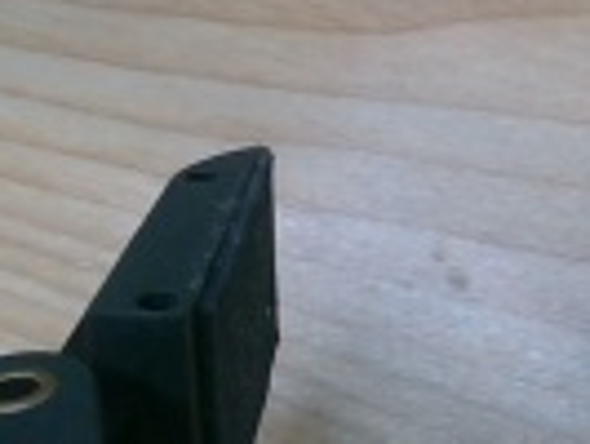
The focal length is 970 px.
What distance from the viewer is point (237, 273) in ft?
0.27

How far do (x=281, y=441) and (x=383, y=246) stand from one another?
0.092ft

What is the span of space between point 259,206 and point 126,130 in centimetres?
5.3

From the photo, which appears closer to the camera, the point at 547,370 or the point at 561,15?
the point at 547,370

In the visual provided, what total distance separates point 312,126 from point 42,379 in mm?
74

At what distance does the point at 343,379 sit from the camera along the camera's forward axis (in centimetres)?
11.6

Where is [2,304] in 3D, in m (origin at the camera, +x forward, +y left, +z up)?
(0.130, 0.037, -0.011)

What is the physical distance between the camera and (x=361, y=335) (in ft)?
0.39

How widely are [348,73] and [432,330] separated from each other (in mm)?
43

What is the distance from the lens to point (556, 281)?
0.386 ft

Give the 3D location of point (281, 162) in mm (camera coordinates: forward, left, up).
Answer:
(134, 1, 8)

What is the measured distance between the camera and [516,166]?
0.13m

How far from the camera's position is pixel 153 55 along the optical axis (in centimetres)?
14.8

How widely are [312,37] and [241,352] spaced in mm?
73

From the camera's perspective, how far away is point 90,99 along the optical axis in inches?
5.75

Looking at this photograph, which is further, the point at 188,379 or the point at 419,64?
the point at 419,64

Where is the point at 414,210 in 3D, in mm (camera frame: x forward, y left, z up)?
(127, -16, 2)

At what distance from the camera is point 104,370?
0.07 metres

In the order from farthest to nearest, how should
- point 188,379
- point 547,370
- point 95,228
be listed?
point 95,228, point 547,370, point 188,379

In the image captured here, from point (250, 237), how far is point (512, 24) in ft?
0.23

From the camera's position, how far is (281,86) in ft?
0.46

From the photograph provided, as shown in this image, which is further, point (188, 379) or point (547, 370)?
point (547, 370)

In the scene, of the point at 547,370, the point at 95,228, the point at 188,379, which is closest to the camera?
the point at 188,379
